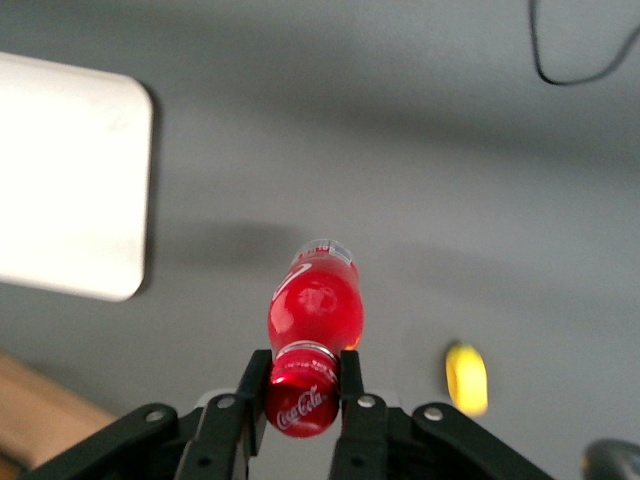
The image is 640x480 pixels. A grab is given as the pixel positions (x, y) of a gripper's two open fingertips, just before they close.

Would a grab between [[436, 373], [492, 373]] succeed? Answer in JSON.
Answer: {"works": true}

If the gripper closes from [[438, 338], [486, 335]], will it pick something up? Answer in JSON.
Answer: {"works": false, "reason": "misses"}

